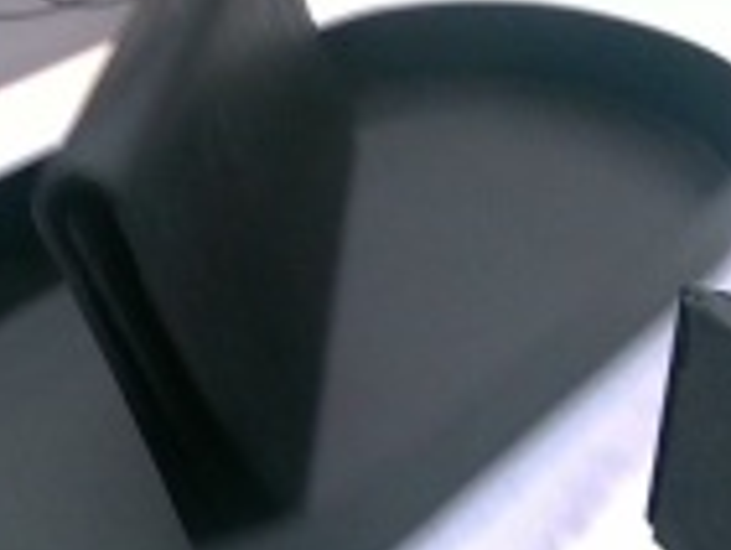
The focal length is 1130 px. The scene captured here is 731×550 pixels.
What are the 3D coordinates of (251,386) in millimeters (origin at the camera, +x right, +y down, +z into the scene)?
(-24, 23, 228)

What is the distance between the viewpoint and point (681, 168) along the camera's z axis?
371 mm

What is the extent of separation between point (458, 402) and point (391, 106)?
0.19 metres

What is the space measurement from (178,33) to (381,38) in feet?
0.60

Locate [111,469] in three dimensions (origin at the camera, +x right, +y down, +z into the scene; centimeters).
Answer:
(-5.9, 4.5, 25.5)

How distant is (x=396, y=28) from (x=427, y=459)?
0.21 metres

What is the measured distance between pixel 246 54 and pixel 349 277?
0.08m

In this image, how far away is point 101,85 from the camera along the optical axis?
21.2 cm

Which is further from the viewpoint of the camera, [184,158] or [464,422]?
[464,422]

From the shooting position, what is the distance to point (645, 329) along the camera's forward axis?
0.976ft

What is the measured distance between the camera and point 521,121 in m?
0.40

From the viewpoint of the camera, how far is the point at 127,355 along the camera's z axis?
204mm

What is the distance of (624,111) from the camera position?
39.5 centimetres

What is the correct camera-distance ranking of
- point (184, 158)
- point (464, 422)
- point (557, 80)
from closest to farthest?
point (184, 158), point (464, 422), point (557, 80)

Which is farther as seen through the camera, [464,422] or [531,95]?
[531,95]

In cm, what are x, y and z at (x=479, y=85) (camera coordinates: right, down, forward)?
(3.9, -6.7, 41.8)

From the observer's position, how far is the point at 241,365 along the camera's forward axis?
0.737ft

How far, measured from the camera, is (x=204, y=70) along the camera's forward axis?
234mm

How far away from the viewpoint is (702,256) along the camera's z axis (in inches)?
12.10

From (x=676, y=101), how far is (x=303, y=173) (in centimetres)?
14.2

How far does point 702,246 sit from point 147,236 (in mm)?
164

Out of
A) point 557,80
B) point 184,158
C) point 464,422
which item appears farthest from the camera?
point 557,80

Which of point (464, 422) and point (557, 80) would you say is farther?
point (557, 80)
